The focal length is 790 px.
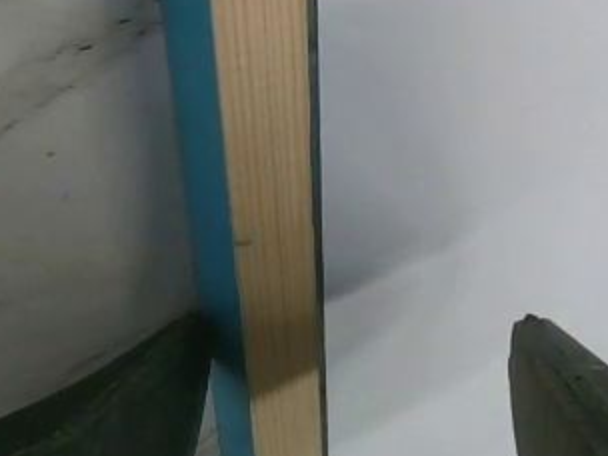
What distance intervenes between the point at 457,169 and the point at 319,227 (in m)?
0.04

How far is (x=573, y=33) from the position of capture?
165mm

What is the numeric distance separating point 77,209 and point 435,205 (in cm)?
7.6

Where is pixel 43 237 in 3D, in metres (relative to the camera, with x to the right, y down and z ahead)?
(-0.041, 0.001, 0.130)

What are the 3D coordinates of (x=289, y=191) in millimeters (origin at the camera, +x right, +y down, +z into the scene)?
(-2, -6, 123)

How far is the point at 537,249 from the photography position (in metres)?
0.20

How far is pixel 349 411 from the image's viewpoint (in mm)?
189

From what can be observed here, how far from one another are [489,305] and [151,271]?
92 millimetres

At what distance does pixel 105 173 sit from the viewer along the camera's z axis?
13.0 cm

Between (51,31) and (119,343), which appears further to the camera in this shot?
(119,343)

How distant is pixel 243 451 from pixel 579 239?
0.344 ft

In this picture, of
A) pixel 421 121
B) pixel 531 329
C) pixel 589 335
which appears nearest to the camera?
pixel 531 329

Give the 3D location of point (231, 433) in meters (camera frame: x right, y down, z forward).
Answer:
(-0.014, 0.041, 0.159)

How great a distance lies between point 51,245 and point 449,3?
82 mm

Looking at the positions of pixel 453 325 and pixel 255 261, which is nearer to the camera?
pixel 255 261

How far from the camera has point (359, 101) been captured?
0.478ft

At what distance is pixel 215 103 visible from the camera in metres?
0.11

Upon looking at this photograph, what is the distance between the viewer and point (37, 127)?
4.77 inches

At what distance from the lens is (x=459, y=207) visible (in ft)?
0.57

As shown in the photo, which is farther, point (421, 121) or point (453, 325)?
point (453, 325)

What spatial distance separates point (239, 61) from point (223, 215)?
0.084 feet

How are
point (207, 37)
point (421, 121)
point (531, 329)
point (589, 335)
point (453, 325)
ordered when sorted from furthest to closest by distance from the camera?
point (589, 335), point (453, 325), point (421, 121), point (531, 329), point (207, 37)

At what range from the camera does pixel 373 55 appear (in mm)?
142
